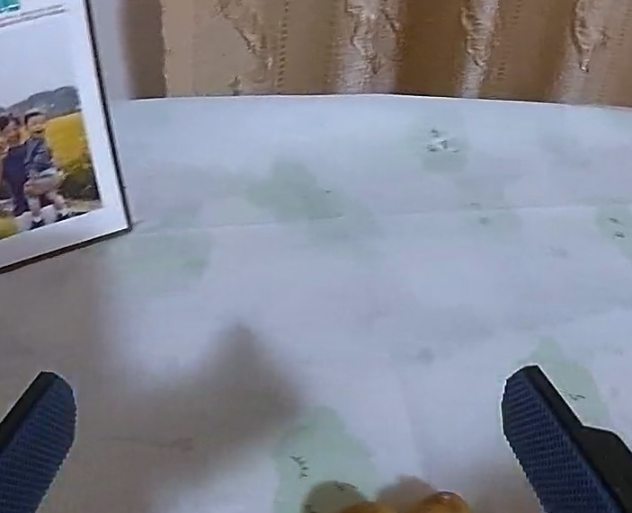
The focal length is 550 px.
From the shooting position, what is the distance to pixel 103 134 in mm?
274

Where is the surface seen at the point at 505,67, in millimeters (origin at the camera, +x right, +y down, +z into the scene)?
(254, -246, 673)

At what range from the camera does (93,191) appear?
0.929ft

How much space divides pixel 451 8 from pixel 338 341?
1.481 feet

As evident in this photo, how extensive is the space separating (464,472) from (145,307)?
0.17 meters

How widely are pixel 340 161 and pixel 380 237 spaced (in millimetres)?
75

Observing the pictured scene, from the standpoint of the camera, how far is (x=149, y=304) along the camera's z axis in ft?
0.88

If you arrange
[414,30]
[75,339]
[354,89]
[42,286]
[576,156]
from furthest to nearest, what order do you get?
[414,30]
[354,89]
[576,156]
[42,286]
[75,339]

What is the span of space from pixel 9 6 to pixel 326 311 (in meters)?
0.22

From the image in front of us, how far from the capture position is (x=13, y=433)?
0.269 ft

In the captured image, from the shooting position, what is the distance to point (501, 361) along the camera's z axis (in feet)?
0.85

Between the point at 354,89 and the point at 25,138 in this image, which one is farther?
the point at 354,89

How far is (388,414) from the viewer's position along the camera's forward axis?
235mm

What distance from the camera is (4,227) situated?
0.26 meters

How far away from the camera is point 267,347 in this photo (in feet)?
0.84

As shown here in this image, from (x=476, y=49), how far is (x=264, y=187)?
35.0cm

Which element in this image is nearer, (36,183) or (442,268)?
(36,183)

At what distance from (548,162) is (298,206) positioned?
20.3 centimetres

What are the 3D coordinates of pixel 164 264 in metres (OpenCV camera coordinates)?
(-0.081, 0.005, 0.289)

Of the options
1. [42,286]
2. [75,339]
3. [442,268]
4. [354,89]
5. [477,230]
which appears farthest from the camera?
[354,89]

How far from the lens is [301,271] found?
0.29m

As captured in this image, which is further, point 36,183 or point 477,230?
point 477,230

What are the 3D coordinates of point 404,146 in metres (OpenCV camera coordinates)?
(0.063, -0.077, 0.383)
